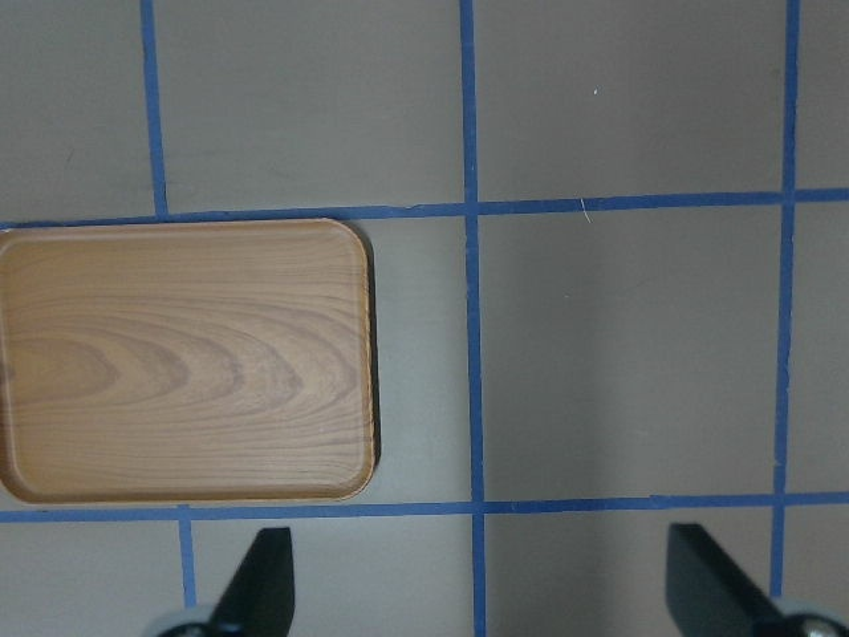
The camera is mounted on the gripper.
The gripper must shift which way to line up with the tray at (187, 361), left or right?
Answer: left
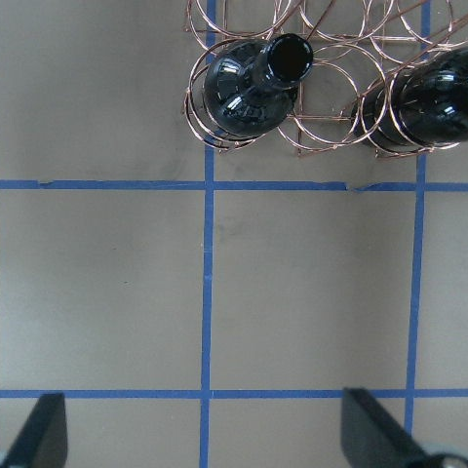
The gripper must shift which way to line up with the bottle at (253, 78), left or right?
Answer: right
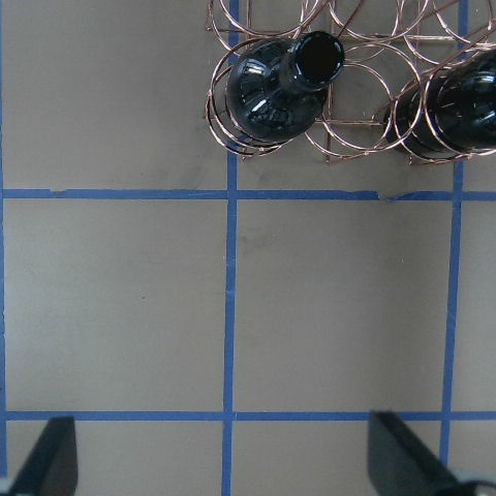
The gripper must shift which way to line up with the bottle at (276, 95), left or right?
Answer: right
